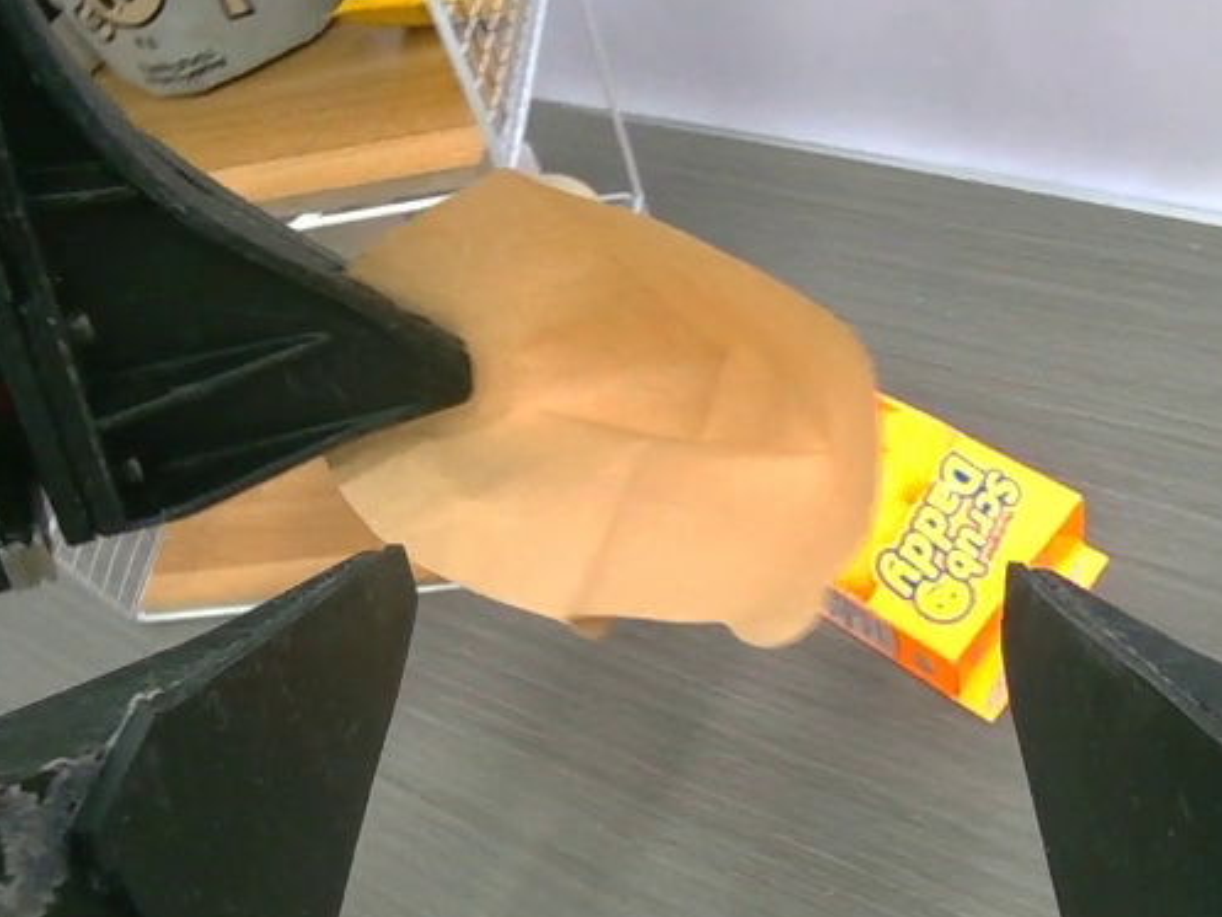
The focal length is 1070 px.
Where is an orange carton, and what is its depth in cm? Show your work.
Pixel: (972, 512)
Edges: (884, 652), (1007, 457)
Apparent size = √((1007 − 884)² + (652 − 457)²) = 231 px
Actual size ≈ 10.8 cm
Depth = focal length × actual size / apparent size = 1070 × 10.8 / 231 = 50.0 cm
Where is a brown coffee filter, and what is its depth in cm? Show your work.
Pixel: (640, 485)
Edges: (531, 612), (671, 228)
Apparent size = √((671 − 531)² + (612 − 228)²) = 409 px
Actual size ≈ 7.9 cm
Depth = focal length × actual size / apparent size = 1070 × 7.9 / 409 = 20.7 cm
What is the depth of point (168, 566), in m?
0.60
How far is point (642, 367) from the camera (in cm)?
22.4
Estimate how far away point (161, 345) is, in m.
0.19
